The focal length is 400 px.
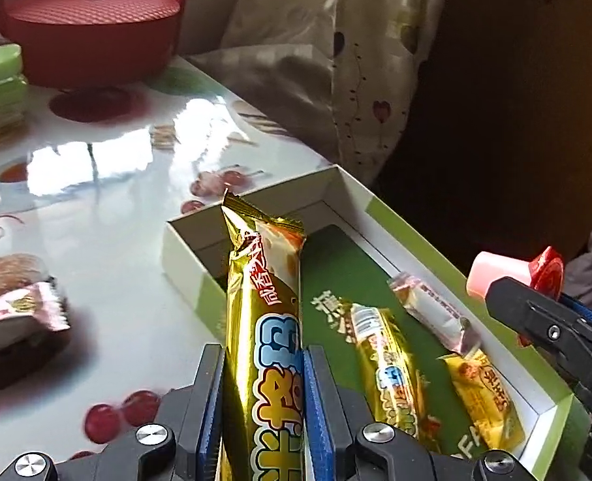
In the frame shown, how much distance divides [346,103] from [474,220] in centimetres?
49.8

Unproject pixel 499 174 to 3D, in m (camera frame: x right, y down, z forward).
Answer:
(0.488, -0.159, 0.863)

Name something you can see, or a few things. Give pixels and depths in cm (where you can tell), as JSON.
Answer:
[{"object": "box", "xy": [191, 251]}, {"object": "gold bar", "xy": [263, 378], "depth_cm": 10.3}]

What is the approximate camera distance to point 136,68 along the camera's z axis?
1.245ft

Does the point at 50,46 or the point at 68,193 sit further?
the point at 50,46

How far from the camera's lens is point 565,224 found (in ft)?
2.626

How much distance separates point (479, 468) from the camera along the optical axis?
6.6cm

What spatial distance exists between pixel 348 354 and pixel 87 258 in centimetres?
16.4

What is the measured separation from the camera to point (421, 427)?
0.168 m

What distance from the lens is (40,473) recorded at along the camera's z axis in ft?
0.184

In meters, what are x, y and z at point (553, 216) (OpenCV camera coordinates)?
(0.617, -0.062, 0.813)

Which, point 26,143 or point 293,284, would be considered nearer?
point 293,284

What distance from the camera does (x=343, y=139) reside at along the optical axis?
0.663 metres

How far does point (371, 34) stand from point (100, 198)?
0.556m

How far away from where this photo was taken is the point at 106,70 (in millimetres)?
354

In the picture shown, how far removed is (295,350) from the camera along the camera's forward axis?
0.113 meters

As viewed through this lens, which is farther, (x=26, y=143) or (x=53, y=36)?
(x=53, y=36)

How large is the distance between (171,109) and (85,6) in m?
0.166
